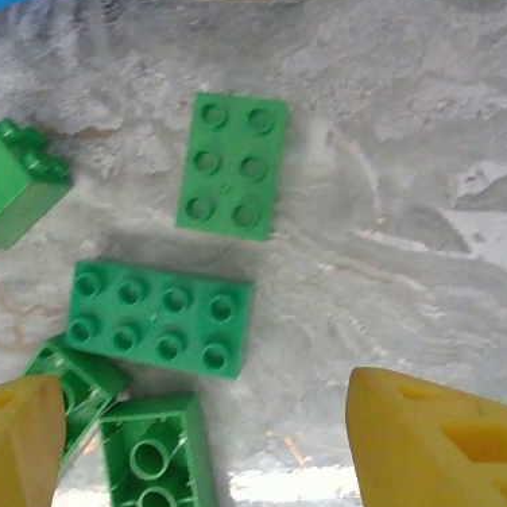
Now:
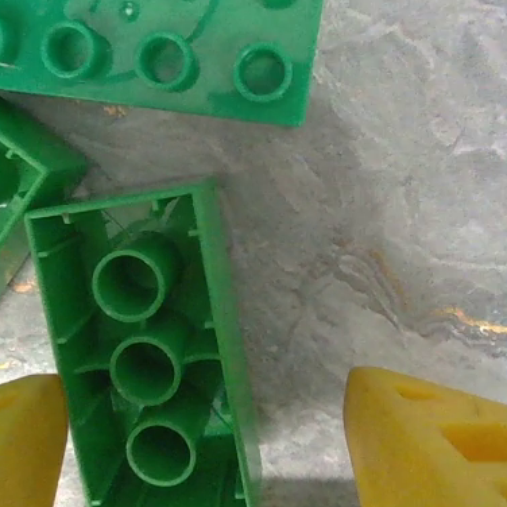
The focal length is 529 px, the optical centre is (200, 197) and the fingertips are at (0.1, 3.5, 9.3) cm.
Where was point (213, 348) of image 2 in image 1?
[192, 495]
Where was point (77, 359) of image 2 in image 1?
[121, 498]
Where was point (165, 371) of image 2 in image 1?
out of view
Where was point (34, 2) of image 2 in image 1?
[107, 313]
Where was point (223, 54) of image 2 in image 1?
[196, 345]
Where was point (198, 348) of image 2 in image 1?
[185, 495]
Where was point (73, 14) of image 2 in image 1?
[126, 319]
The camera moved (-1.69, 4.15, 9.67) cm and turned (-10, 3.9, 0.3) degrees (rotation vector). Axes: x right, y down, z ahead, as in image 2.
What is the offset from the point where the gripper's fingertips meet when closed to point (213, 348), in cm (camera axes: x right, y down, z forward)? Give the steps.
Same point in image 1: (192, 495)
Lens distortion: small
Corrected for the turn = (192, 495) rotated by (10, -3.9, -0.3) degrees = (159, 384)
Parallax in x = 159 - 213 = -54 px
Pixels from centre = 159 - 200 = -41 px
Depth = (focal length * move right - pixels from centre * move ahead) / parallax = (529 * (-1.69) - (-41) * 9.67) / (-54) = (-894.01 - (-396.47)) / (-54) = -497.54 / (-54) = 9.2 cm
Right of the camera = (x - centre x) * depth / focal length = (213 - 200) * 9.2 / 529 = 0.2 cm
Down from the camera = (y - centre y) * depth / focal length = (348 - 197) * 9.2 / 529 = 2.6 cm
From the fingertips = (right, down, depth) - fingertips = (0.2, 2.6, 9.2) - (0.1, 3.5, 9.3) = (0.1, -0.9, -0.1) cm
Would closing now pinch that exact spot? yes
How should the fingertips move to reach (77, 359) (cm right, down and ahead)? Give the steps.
Same point in image 1: (121, 498)
Lens distortion: small, but the shift is too small to rely on once the turn is undone
Depth: about 10.0 cm
Right of the camera = (x - centre x) * depth / focal length = (77 - 200) * 10.0 / 529 = -2.3 cm
Down from the camera = (y - centre y) * depth / focal length = (359 - 197) * 10.0 / 529 = 3.1 cm
From the fingertips = (right, down, depth) - fingertips = (-2.3, 3.1, 10.0) - (0.1, 3.5, 9.3) = (-2.4, -0.4, 0.7) cm
Would closing now pinch that exact spot? maybe
